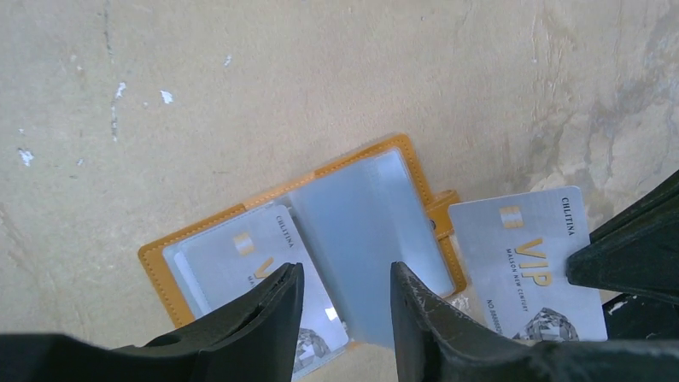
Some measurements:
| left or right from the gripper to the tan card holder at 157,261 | left |
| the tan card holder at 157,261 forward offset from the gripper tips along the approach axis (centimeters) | 2.6 |
